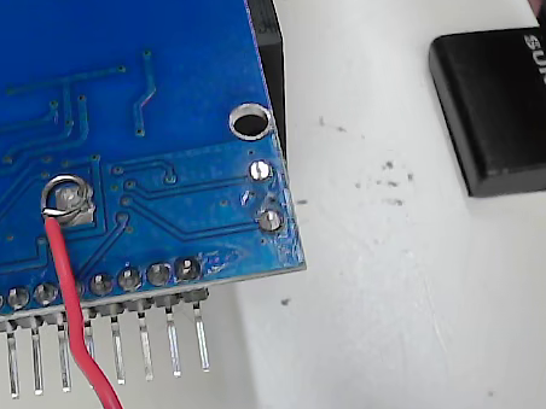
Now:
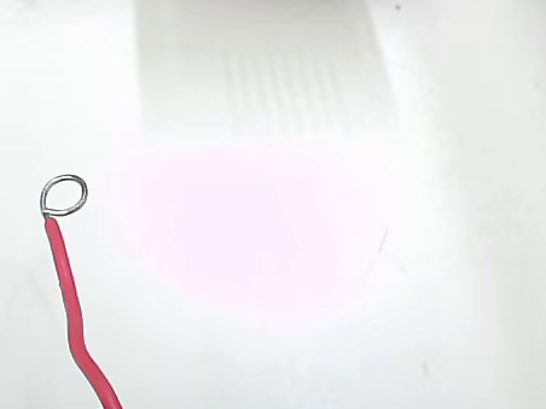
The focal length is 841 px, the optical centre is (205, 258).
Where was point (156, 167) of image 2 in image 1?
out of view
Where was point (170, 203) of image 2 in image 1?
out of view
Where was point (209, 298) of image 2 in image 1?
out of view
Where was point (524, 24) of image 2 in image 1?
[509, 240]
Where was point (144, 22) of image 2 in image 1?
out of view
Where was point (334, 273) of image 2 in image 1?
out of view
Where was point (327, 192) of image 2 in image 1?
out of view
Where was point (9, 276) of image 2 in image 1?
out of view
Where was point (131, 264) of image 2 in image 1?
out of view
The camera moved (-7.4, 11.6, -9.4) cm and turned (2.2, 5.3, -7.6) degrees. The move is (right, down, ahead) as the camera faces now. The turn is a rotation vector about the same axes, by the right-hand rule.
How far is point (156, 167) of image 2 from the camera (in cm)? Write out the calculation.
Same point in image 1: out of view, so can't triangulate
Depth by eye ≈ 27.8 cm
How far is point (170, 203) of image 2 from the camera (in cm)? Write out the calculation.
Same point in image 1: out of view, so can't triangulate
Depth by eye ≈ 27.1 cm
